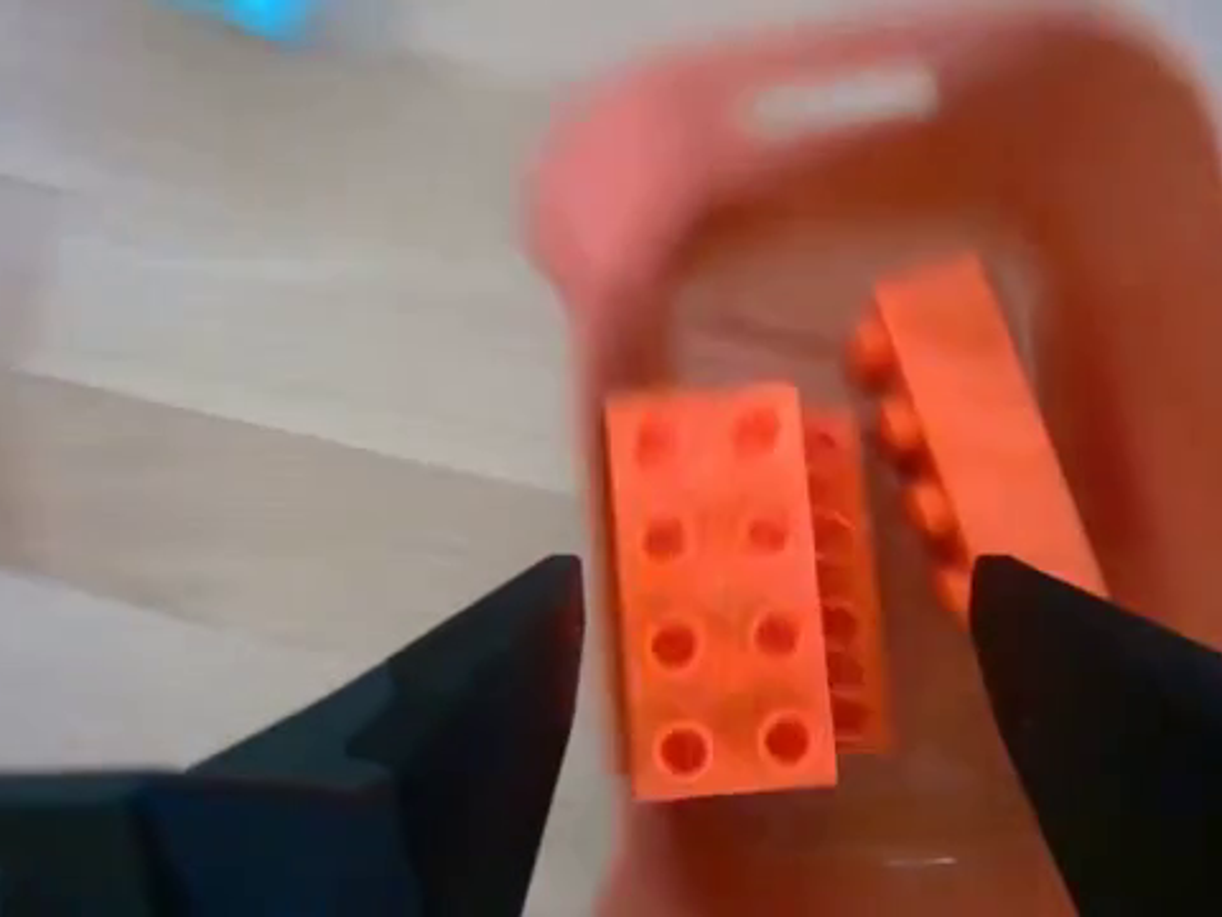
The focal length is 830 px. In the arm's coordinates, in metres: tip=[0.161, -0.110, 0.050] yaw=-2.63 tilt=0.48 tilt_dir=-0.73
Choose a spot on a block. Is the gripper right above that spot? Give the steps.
Block: pixel (721, 640)
Where the gripper would land: (801, 580)
Offset right in the picture ≈ -0.013 m
Offset up in the picture ≈ -0.010 m
Picture right, in the arm's axes = (cos(yaw), sin(yaw)) = (cos(-2.63), sin(-2.63)) = (-0.872, -0.490)
Picture up, in the arm's axes = (-sin(yaw), cos(yaw)) = (0.490, -0.872)
Move = offset right × picture right + offset up × picture up = -0.013 × (-0.872, -0.490) + (-0.010) × (0.490, -0.872) = (0.006, 0.015) m
Target = tip + move = (0.161, -0.110) + (0.006, 0.015) = (0.167, -0.095) m
Distance to move = √(0.006² + 0.015²) = 0.016 m
Lined up (within 0.02 m)? 0.016 < 0.02, so yes
